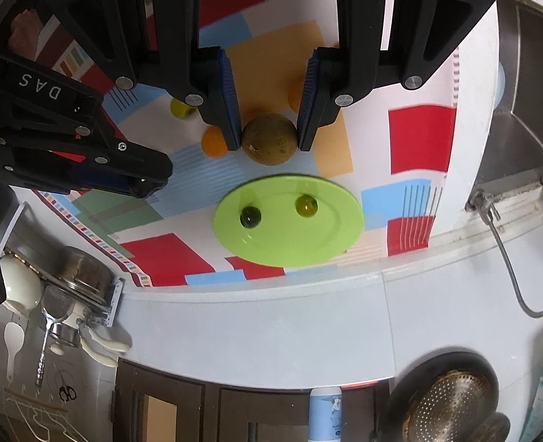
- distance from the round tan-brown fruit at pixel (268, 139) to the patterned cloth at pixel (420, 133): 21 cm
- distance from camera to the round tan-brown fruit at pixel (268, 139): 11 cm
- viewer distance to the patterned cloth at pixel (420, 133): 21 cm
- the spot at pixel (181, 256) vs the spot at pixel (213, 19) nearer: The spot at pixel (213, 19)
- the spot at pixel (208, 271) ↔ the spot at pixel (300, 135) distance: 45 cm
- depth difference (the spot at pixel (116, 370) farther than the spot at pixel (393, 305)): 15 cm
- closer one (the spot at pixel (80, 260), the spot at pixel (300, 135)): The spot at pixel (300, 135)
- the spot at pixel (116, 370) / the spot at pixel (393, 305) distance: 80 cm
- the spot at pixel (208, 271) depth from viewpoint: 50 cm
